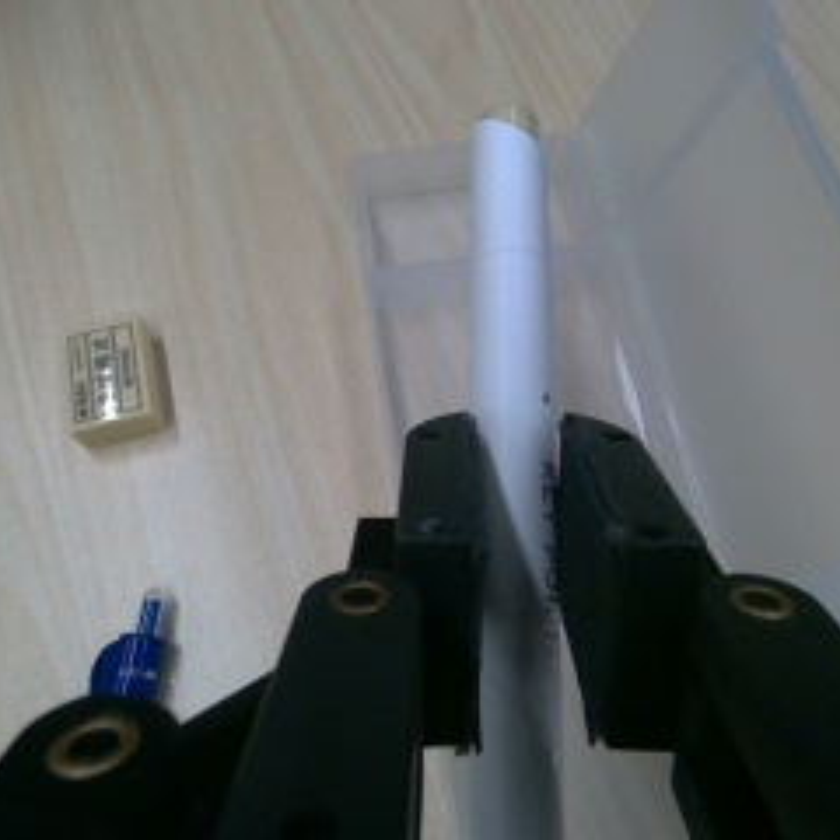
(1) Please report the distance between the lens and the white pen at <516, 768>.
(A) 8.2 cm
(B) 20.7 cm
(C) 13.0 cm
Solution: (A) 8.2 cm
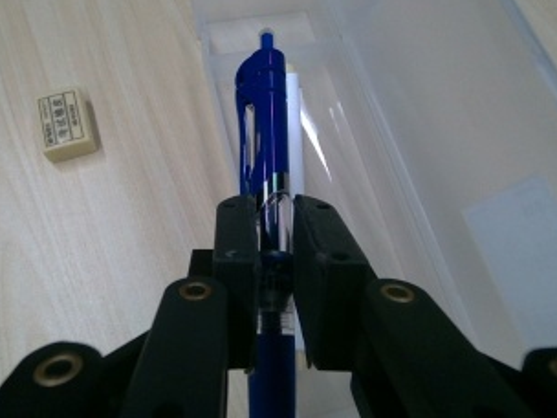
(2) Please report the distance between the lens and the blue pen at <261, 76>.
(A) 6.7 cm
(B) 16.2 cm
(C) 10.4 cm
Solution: (C) 10.4 cm
